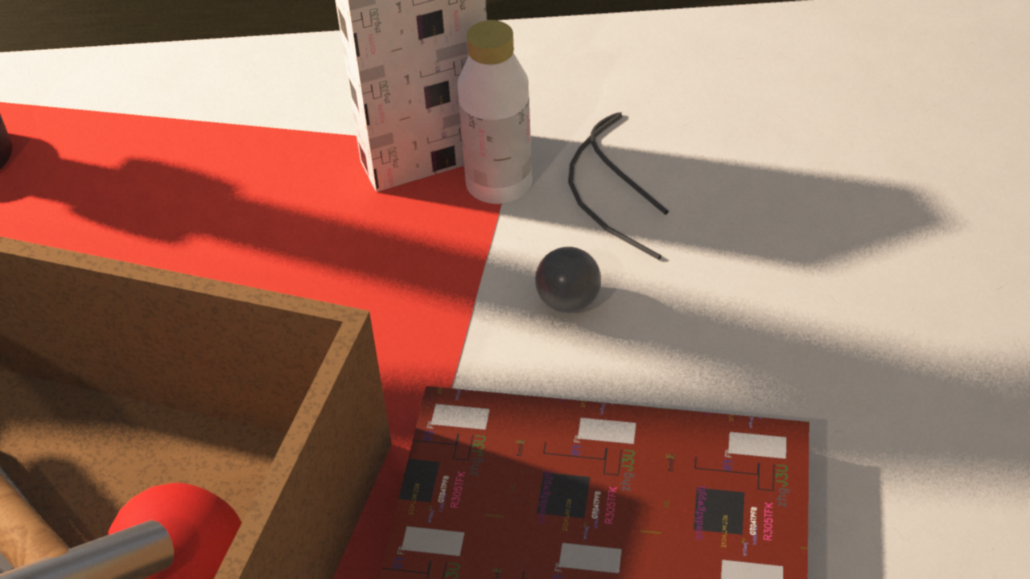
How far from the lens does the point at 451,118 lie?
3.246 feet

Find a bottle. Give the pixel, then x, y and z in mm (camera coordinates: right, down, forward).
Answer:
(495,116), at (-13, -114, 939)

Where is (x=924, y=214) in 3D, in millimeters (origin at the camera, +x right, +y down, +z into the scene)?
(280, -51, 976)

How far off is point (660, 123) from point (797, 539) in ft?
1.252

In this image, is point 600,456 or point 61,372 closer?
point 600,456

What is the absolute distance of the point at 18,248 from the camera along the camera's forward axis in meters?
0.813

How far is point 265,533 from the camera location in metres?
0.682

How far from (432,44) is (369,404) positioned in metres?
0.265

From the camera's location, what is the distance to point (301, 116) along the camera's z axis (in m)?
1.071

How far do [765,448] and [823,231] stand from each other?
0.212 m

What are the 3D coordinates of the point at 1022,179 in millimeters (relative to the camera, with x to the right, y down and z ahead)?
(354, -77, 996)

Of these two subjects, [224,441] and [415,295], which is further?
[415,295]

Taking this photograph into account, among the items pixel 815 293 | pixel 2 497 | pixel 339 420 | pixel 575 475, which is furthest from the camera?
pixel 815 293

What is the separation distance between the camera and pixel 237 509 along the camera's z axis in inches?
32.55

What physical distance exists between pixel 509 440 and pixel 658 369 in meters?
0.119

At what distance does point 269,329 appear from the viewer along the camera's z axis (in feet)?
2.594

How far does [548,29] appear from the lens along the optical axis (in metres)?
1.133

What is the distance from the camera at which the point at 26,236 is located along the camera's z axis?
3.257 ft
